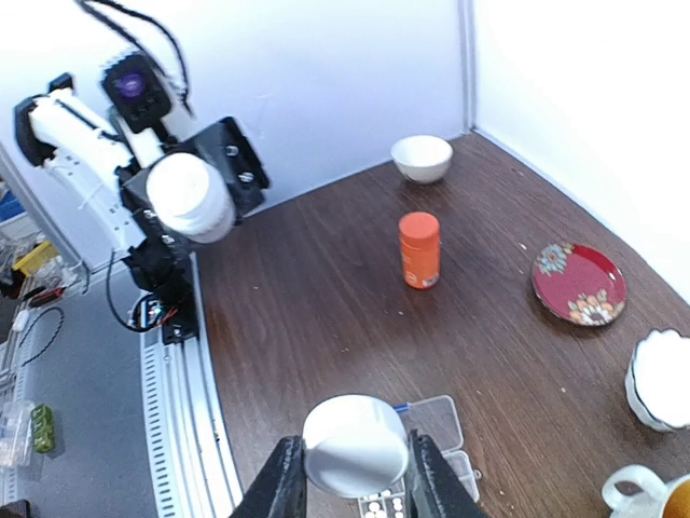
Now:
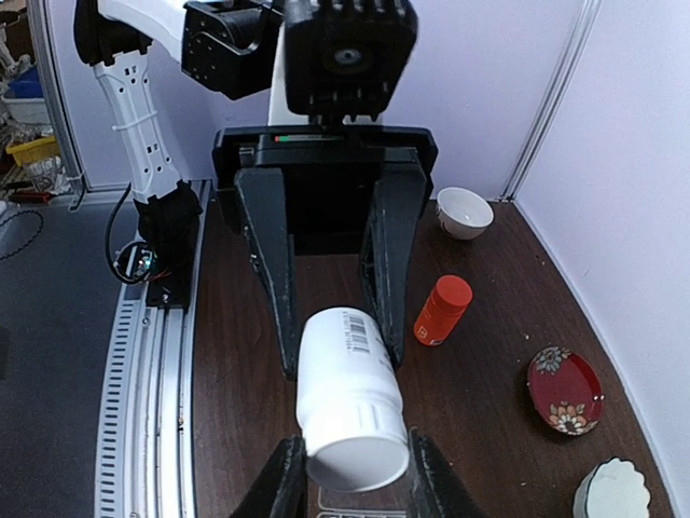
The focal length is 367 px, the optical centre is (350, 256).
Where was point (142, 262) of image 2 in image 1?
[152, 312]
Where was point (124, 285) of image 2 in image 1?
[142, 335]
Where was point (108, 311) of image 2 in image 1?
[134, 362]
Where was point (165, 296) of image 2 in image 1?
[176, 330]
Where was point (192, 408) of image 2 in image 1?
[223, 418]
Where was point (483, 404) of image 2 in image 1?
[495, 324]
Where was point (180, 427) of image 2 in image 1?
[217, 438]
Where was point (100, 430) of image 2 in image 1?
[151, 463]
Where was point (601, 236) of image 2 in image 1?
[563, 125]
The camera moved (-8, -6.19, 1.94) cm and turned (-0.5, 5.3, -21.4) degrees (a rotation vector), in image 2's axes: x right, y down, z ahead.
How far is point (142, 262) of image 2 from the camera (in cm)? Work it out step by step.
Match in image 1: (152, 312)
Lens distortion: too large to triangulate
Depth by eye ≈ 54.5 cm
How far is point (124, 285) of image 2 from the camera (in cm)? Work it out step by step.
Match in image 1: (142, 335)
Lens distortion: too large to triangulate
Depth by eye ≈ 50.6 cm
